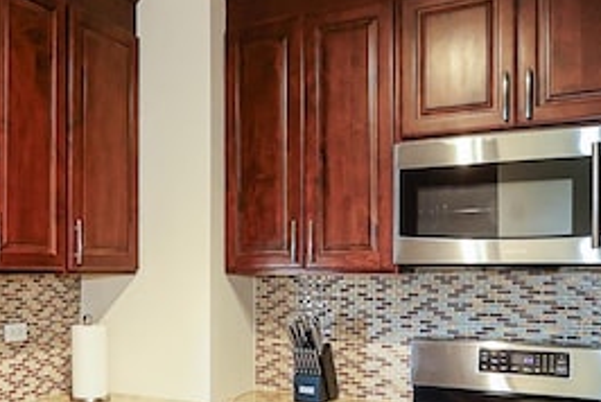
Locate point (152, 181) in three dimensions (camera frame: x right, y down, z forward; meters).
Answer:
(-0.60, -0.08, 3.00)

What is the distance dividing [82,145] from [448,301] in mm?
1497

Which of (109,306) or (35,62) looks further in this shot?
(109,306)

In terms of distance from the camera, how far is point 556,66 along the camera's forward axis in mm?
2652

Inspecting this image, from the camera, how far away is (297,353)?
291 cm

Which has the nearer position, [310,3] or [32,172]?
[32,172]

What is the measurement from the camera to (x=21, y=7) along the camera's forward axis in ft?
7.91

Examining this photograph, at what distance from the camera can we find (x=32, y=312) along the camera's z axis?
2815 mm

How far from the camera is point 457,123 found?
2.75 m

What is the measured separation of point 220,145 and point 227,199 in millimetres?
216

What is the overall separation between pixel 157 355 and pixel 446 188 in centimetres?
125

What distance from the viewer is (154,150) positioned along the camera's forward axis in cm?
302

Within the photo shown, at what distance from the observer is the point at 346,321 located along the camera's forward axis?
3.11 m

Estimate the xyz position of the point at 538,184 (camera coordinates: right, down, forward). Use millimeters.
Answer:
(740, -43, 2606)

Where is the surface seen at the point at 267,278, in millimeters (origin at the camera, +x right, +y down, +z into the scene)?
(-150, 338, 3255)

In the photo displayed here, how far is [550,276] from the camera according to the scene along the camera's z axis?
2.89 meters

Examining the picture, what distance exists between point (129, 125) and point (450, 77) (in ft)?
3.95

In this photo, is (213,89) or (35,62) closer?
(35,62)

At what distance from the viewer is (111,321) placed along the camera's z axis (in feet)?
9.90

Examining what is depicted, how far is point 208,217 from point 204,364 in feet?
1.85

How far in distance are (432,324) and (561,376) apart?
49cm
